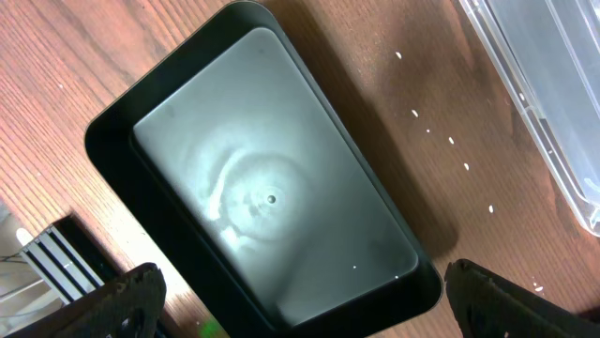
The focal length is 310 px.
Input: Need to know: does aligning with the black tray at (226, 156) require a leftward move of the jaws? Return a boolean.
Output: True
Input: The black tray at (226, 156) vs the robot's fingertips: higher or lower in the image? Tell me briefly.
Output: In the image, the black tray at (226, 156) appears higher than the robot's fingertips.
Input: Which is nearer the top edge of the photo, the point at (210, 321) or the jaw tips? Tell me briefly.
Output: The jaw tips are closer to the top edge than the point at (210, 321).
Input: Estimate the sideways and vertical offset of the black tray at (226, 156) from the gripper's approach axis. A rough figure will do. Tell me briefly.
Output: Go 7 cm left and 4 cm down.
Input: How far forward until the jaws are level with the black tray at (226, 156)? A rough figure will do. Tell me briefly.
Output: Around 18 cm forward.
